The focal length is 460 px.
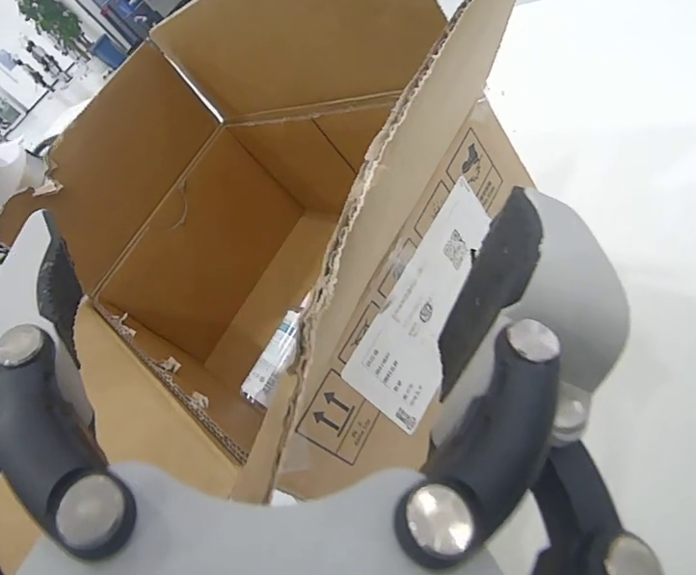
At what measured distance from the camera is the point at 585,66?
450 millimetres

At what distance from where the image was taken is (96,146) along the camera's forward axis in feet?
1.168

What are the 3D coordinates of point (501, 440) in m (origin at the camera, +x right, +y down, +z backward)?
(0.022, 0.022, -0.075)

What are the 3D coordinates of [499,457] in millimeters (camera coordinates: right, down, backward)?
(21, 24, -73)

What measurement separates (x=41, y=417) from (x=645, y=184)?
16.13 inches

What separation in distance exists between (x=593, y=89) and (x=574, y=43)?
0.258 feet

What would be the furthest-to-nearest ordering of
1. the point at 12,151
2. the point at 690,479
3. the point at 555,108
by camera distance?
1. the point at 555,108
2. the point at 12,151
3. the point at 690,479

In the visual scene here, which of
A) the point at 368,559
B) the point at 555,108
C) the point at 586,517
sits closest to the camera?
the point at 368,559

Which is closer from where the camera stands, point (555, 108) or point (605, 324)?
point (605, 324)

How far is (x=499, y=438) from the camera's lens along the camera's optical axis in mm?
75

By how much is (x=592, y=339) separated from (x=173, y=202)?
0.393 metres

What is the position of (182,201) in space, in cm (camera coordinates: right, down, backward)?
(-16.0, -7.6, -41.6)

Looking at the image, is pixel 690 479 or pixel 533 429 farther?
pixel 690 479

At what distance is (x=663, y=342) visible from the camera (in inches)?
12.20

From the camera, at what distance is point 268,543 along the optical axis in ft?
0.199

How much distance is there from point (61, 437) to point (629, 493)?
0.302 meters

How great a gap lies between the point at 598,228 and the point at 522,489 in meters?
0.345

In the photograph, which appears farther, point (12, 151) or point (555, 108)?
point (555, 108)

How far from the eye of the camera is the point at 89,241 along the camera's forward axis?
0.374 meters

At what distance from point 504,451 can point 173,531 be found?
0.153ft

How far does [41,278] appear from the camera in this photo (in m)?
0.088

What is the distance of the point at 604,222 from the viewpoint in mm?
368

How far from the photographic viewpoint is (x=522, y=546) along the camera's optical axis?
295mm
